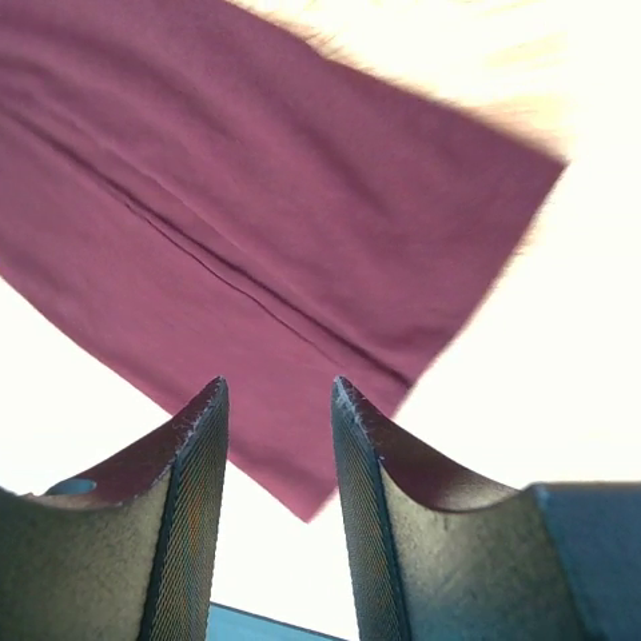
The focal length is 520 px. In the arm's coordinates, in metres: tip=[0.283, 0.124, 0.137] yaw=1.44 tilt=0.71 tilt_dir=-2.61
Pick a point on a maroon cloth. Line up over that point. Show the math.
Maroon cloth: at (211, 199)
Going straight down, the gripper lands at: (398, 290)
Offset right in the image ≈ -0.107 m
Offset up in the image ≈ 0.038 m
Image right, in the arm's axes = (cos(yaw), sin(yaw)) = (cos(1.44), sin(1.44)) = (0.130, 0.991)
Image up, in the arm's axes = (-sin(yaw), cos(yaw)) = (-0.991, 0.130)
Move = offset right × image right + offset up × image up = -0.107 × (0.130, 0.991) + 0.038 × (-0.991, 0.130) = (-0.052, -0.101) m
Goal = tip + move = (0.283, 0.124) + (-0.052, -0.101) = (0.231, 0.023) m
Distance to move = √((-0.052)² + (-0.101)²) = 0.114 m
Already lined up (within 0.02 m)? 0.114 ≥ 0.02, so no
